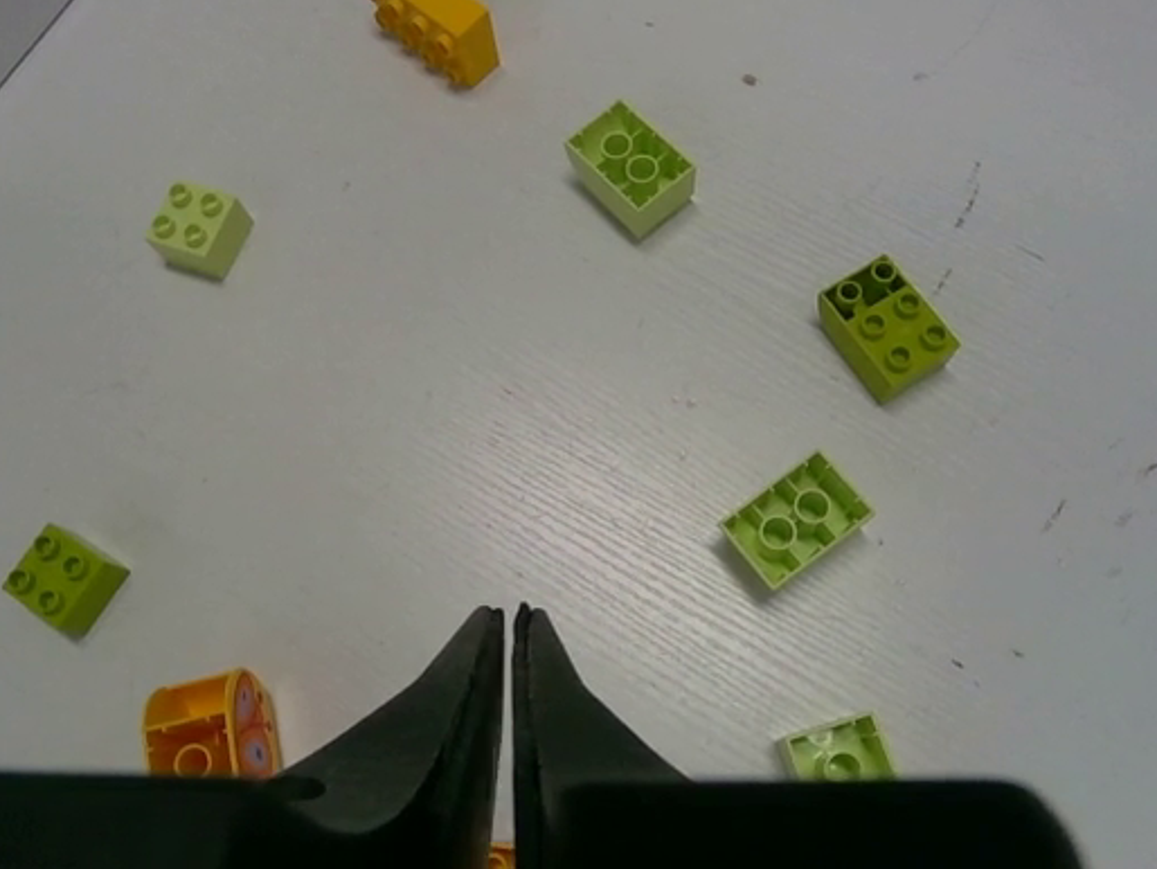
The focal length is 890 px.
Q1. Holding the camera still, in which sideways direction must the orange-yellow lego at pixel (210, 726) be moved to be centred in the image?
A1. Right

Q2. Going by the picture alone, is the lime green lego at pixel (629, 167) up or down from the orange-yellow lego at pixel (210, 726)? One word.
A2. Up

Q3. On the image's horizontal axis, does the lime green lego at pixel (629, 167) fall left or right of the orange-yellow lego at pixel (210, 726)?
A3. Right

Q4. If the gripper fingers can only open to 40mm, is the lime green lego at pixel (629, 167) too wide to fit between them?
A4. Yes

